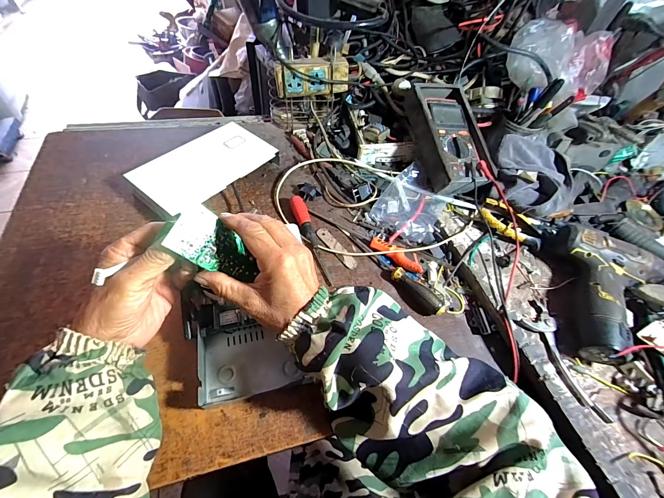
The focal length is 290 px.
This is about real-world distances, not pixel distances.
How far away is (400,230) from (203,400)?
36.2 centimetres

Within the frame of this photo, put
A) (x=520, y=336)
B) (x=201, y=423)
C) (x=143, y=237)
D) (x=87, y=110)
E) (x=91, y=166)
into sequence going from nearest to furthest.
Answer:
(x=143, y=237)
(x=201, y=423)
(x=520, y=336)
(x=91, y=166)
(x=87, y=110)

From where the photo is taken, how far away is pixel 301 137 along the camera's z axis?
60.5 cm

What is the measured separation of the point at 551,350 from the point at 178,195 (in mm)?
575

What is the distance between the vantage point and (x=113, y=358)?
26.6 cm

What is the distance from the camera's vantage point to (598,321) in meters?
0.371

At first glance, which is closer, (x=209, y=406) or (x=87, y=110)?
(x=209, y=406)

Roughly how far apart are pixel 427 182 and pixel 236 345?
42.3cm

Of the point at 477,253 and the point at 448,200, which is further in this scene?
the point at 448,200

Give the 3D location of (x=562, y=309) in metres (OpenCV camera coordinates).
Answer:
(0.321, 0.084, 0.409)

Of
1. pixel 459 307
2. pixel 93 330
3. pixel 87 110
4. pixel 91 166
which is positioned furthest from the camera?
pixel 87 110

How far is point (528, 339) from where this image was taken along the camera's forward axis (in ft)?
1.291

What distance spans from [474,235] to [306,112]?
0.421 meters

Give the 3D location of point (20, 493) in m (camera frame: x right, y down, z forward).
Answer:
(-0.230, 0.181, 0.217)

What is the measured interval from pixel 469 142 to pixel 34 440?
67.4 centimetres

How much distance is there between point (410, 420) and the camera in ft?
0.929

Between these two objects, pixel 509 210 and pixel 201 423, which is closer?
pixel 201 423

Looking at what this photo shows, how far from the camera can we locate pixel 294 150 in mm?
605

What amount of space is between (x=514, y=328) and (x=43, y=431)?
1.651 ft

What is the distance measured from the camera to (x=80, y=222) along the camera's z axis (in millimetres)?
448

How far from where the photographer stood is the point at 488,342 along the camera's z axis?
42.0 cm

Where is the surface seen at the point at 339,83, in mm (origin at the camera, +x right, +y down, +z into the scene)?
(14, -313, 553)

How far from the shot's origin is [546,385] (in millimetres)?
364
